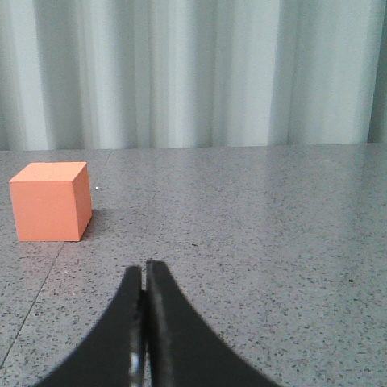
[request] Report the distance the orange cube at [49, 201] lies ahead of the fingertips along the gripper's heading. Measure in cm. Reply in plain English.
[reply] Approx. 24.2 centimetres.
[request] Tell me if the orange cube at [49, 201] is further right than the fingers.
[reply] No
